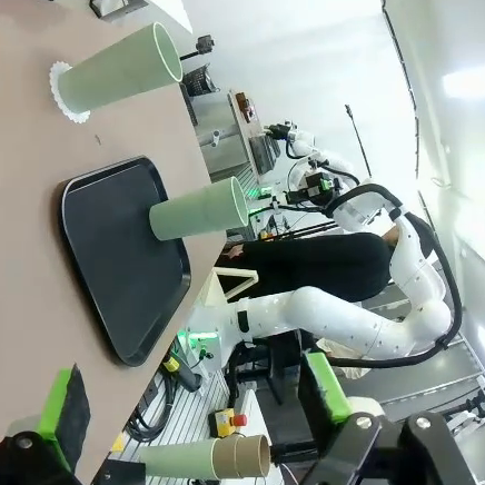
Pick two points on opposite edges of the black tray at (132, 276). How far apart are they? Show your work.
True span ≈ 26.0 cm
Edges: (99, 171), (157, 337)
Span in the image = √((157 − 99)² + (337 − 171)²) = 176 px
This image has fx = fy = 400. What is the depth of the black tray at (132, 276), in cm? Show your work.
Distance from the camera = focal length × true span ÷ span in the image = 400 × 26.0 ÷ 176 = 59.1 cm
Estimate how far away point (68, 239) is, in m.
0.441
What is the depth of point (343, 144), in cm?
306.5
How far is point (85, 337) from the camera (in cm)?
44.9
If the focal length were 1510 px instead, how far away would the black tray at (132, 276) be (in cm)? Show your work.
Distance from the camera = focal length × true span ÷ span in the image = 1510 × 26.0 ÷ 176 = 223.1 cm
